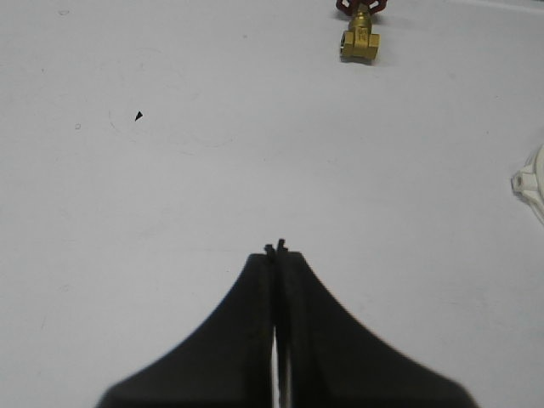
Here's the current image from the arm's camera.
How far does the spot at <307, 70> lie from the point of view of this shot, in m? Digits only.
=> 0.413
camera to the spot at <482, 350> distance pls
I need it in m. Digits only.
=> 0.301
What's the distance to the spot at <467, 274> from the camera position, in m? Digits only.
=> 0.327
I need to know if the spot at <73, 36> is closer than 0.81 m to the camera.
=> yep
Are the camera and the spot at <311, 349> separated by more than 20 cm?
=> nope
